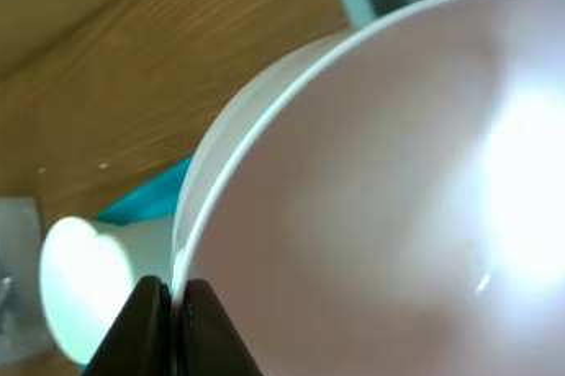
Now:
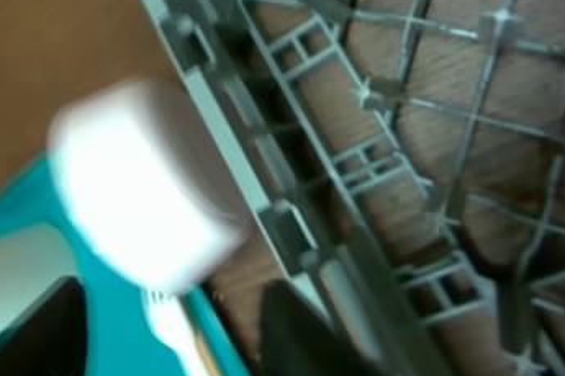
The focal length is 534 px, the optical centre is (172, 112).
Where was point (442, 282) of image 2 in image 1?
out of view
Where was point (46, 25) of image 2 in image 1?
[223, 6]
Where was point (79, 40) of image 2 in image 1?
[256, 26]
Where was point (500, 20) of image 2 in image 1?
out of view
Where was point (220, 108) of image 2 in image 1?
hidden
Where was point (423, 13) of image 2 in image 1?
out of view
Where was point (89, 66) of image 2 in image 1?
[263, 55]
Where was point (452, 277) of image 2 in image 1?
out of view
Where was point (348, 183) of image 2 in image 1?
out of view
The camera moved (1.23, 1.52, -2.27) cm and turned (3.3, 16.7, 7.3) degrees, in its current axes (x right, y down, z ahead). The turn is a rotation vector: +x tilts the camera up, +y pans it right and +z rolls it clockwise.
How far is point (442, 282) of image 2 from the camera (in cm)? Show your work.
Same point in image 1: out of view, so can't triangulate
Depth ≈ 27.0 cm
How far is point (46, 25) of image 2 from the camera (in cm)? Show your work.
Same point in image 1: (223, 6)
Lens distortion: small
With the camera's turn undone = (223, 6) rotated by (-3.3, -16.7, -7.3) degrees = (54, 41)
Shift in y = 41 - 25 = 16 px
Pixels from centre = 41 - 112 = -71 px
Depth = (focal length · move down - pixels from centre · move ahead) / shift = (534 · 1.52 - (-71) · (-2.27)) / 16 = (811.68 - 161.17) / 16 = 650.51 / 16 = 40.7 cm
